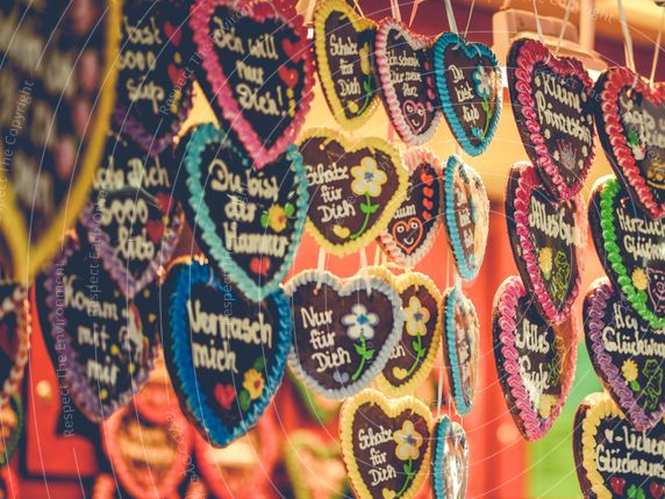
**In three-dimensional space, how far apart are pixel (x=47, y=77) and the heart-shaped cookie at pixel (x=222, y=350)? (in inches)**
10.4 inches

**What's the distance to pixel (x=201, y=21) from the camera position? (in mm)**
1472 millimeters

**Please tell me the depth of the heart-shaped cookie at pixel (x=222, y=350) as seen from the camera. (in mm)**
1476 millimeters

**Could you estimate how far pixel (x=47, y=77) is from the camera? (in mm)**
1481 millimeters

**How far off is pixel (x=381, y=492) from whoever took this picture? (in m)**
1.557 meters

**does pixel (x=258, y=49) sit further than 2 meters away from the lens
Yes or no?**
no

